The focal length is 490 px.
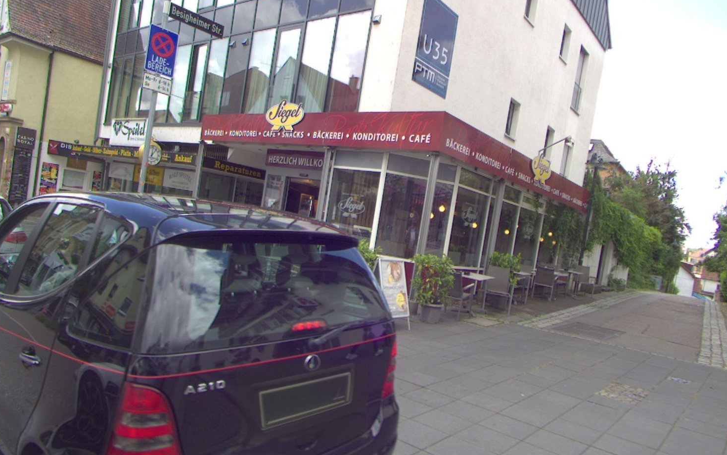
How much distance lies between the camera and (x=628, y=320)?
11.8 metres

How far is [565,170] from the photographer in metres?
20.1

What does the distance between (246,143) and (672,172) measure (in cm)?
4116

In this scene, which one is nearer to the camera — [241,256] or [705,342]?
[241,256]

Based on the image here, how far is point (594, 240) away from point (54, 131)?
879 inches

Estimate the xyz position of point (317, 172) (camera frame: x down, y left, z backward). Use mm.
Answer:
(-1318, 1140, -12134)

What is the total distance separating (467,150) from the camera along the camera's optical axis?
9586 mm

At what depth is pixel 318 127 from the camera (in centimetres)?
1095

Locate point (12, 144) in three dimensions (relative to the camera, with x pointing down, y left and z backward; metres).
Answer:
(-3.30, 14.58, -20.50)

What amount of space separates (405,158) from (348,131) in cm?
135

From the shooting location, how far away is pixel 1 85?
22.0m

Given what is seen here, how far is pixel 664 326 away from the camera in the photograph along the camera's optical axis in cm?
1148

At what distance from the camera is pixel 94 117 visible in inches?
894

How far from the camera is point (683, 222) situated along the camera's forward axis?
41.4 metres

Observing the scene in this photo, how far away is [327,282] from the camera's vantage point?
2746mm

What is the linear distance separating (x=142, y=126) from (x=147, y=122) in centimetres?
32

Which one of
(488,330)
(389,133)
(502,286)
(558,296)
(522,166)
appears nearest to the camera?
(488,330)

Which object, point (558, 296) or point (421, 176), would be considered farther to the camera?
point (558, 296)

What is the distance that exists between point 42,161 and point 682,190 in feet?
144

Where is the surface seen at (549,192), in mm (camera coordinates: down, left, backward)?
(-894, -5045, -13222)

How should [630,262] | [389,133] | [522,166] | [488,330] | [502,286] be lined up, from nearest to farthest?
[488,330]
[389,133]
[502,286]
[522,166]
[630,262]

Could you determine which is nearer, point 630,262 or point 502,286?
point 502,286

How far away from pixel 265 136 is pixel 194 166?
403 cm
